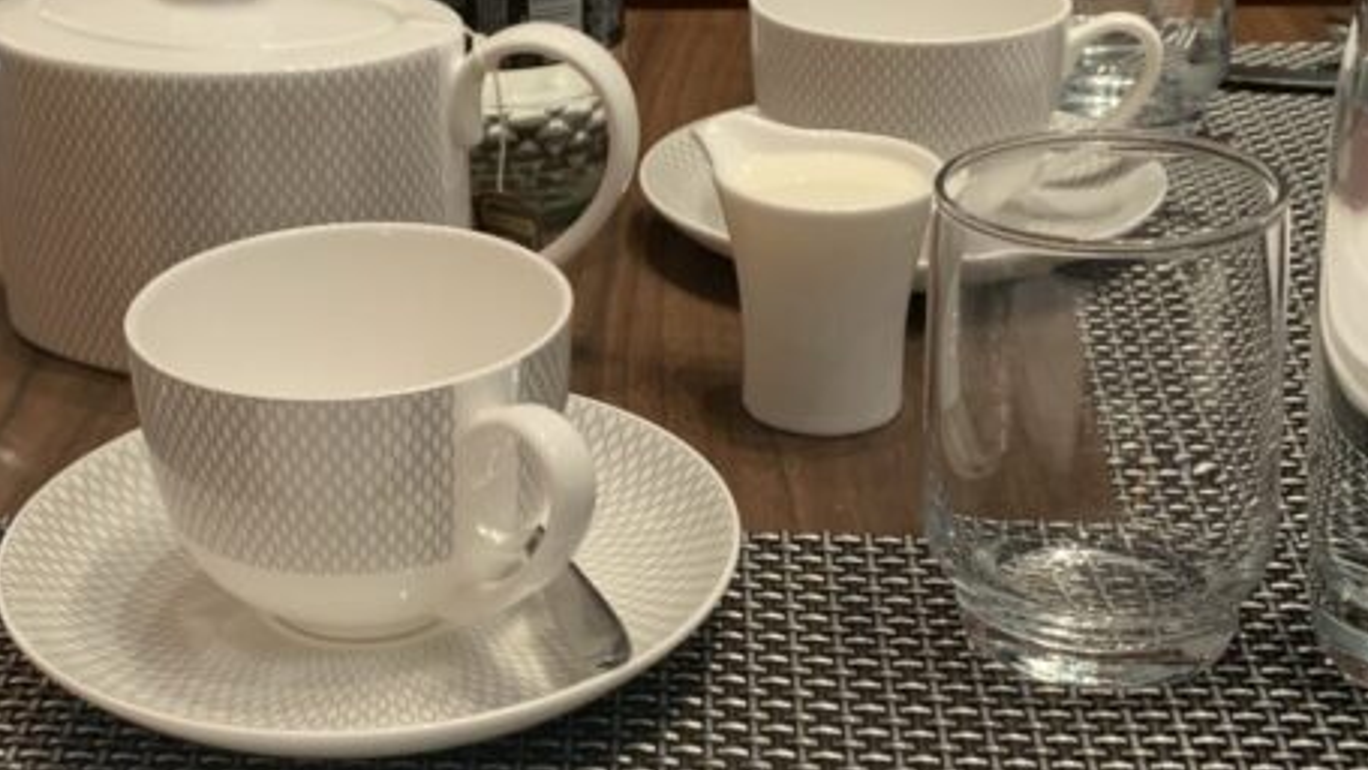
Measured point to point, the white teapot at (202, 115) and the white saucer at (347, 693) are 180 mm apart.
Taking its longest dimension, the white saucer at (347, 693) measures about 136 mm.
Measured from the camera, the farther of the white teapot at (202, 115) and the white saucer at (347, 693) is the white teapot.
